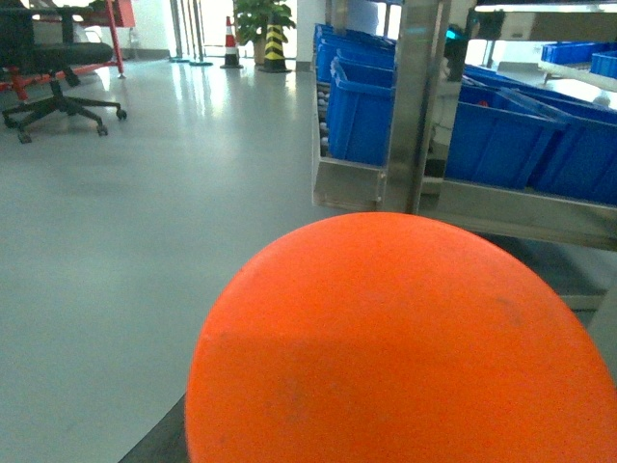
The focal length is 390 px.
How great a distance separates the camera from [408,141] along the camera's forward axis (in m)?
0.715

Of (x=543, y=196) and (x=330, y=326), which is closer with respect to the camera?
(x=330, y=326)

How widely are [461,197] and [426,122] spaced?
24.9 centimetres

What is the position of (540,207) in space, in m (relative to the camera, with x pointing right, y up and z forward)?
(0.500, 0.068, 0.865)

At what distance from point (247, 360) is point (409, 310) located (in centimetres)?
3.1

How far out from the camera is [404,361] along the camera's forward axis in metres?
0.066

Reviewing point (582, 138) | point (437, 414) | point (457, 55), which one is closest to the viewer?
point (437, 414)

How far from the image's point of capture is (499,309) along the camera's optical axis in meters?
0.074

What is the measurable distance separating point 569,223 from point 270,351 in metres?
1.008

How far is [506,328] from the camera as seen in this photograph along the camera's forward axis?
7.1 centimetres

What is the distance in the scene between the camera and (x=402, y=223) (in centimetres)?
9.2

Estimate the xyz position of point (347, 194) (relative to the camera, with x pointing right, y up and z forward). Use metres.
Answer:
(0.064, 0.095, 0.836)

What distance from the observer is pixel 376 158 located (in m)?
0.838

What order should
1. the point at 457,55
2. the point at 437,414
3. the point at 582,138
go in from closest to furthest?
the point at 437,414
the point at 457,55
the point at 582,138

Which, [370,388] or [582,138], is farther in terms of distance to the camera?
[582,138]

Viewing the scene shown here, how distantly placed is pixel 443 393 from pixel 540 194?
3.130 ft

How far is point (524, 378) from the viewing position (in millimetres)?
66

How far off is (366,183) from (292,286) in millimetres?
759

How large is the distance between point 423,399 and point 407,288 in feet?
0.067

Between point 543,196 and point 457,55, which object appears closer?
point 457,55

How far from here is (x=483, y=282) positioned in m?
0.078

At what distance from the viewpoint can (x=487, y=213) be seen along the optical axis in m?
0.876

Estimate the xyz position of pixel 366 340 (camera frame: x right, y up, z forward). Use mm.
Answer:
(9, -18, 68)
